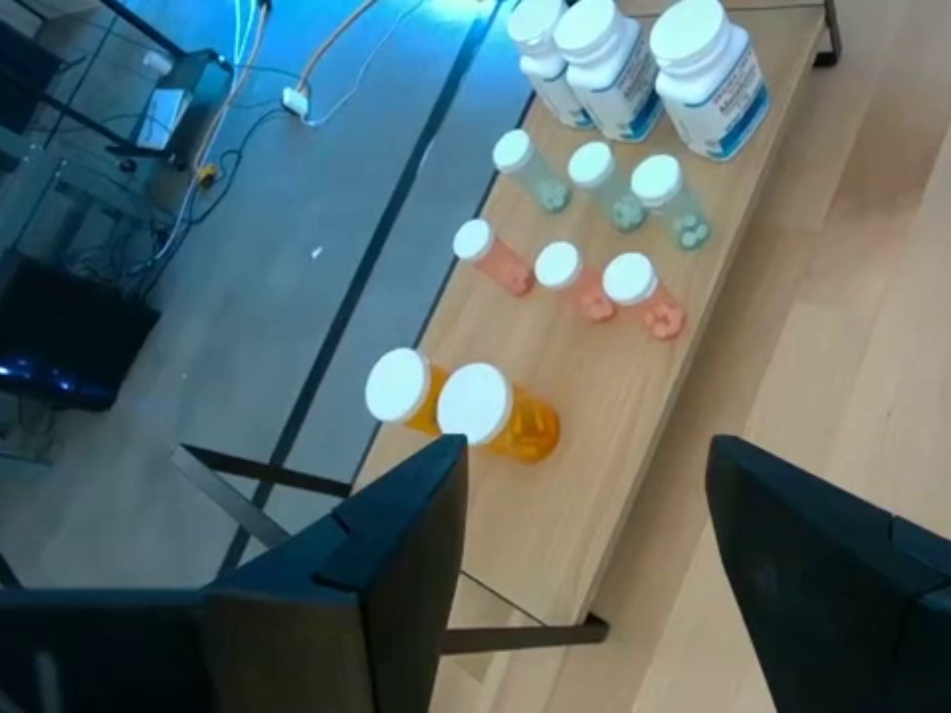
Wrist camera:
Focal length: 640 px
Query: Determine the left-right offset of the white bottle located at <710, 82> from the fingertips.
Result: right: 8.6 cm
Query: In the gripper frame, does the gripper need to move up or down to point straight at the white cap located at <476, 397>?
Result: down
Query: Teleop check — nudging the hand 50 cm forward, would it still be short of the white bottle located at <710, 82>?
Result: no
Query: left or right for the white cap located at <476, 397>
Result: left
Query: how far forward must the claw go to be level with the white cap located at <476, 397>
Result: about 21.8 cm
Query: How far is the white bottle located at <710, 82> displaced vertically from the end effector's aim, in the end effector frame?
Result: up: 8.0 cm
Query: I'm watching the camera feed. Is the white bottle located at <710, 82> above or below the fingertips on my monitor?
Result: above
